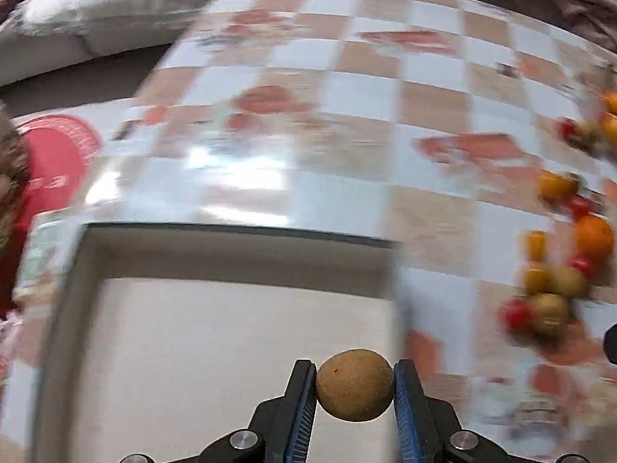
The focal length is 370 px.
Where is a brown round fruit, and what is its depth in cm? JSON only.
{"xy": [356, 380], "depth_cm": 10.7}
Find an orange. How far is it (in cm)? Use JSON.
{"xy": [593, 231], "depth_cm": 22.1}
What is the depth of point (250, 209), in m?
0.24
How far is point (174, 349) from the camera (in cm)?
19.8
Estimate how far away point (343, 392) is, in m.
0.11
